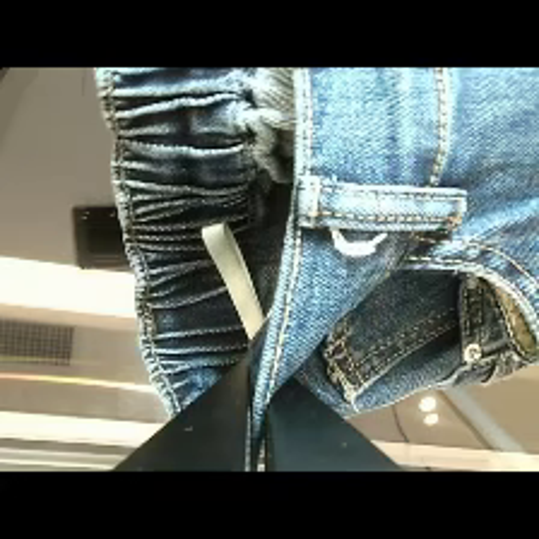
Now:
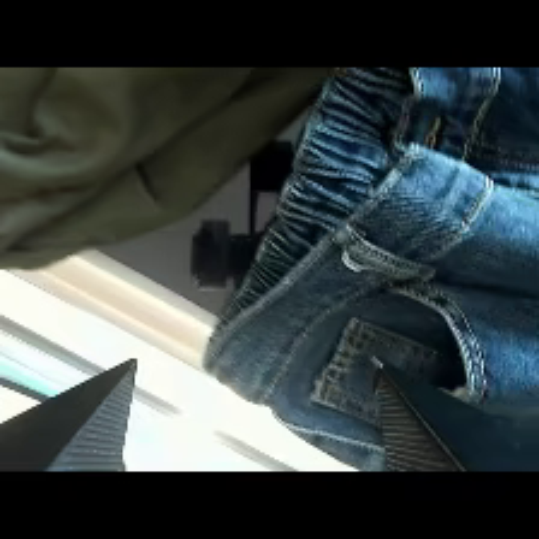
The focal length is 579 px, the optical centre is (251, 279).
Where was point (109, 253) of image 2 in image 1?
out of view
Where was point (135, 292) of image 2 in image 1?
out of view
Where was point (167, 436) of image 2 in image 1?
out of view
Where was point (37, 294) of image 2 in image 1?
out of view
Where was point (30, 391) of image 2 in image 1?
out of view
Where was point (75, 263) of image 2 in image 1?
out of view
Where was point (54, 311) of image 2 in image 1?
out of view
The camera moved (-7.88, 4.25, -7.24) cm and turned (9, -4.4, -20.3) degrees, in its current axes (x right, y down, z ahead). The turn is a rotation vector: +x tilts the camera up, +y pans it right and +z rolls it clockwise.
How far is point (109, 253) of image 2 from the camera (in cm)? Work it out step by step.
In image 1: out of view, so can't triangulate
Depth by eye ~ 31.2 cm
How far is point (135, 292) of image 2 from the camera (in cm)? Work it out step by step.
In image 1: out of view, so can't triangulate
Depth by eye ~ 31.6 cm
